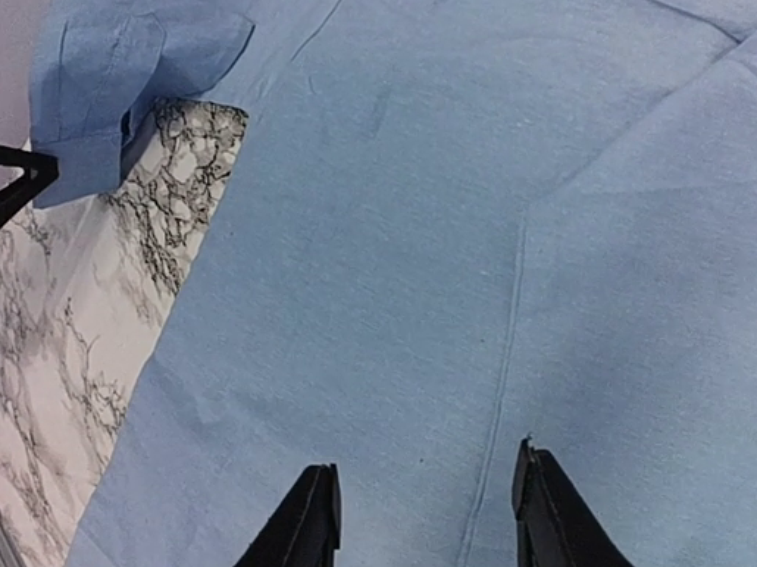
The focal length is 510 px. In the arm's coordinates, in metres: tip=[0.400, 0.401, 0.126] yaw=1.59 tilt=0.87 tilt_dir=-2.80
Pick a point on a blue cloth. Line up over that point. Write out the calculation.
Blue cloth: at (559, 191)
Where the gripper would land: (505, 448)
Error right in the image ~ 0.030 m
Error up in the image ~ 0.098 m
Image right, in the arm's axes = (cos(yaw), sin(yaw)) = (cos(1.59), sin(1.59)) = (-0.019, 1.000)
Image up, in the arm's axes = (-sin(yaw), cos(yaw)) = (-1.000, -0.019)
Move = error right * image right + error up * image up = 0.030 * (-0.019, 1.000) + 0.098 * (-1.000, -0.019) = (-0.099, 0.028) m
Goal = tip + move = (0.400, 0.401) + (-0.099, 0.028) = (0.301, 0.429) m
Length of the move = sqrt((-0.099)**2 + 0.028**2) = 0.103 m
Lined up before moving (within 0.02 m)? 0.103 >= 0.02, so no
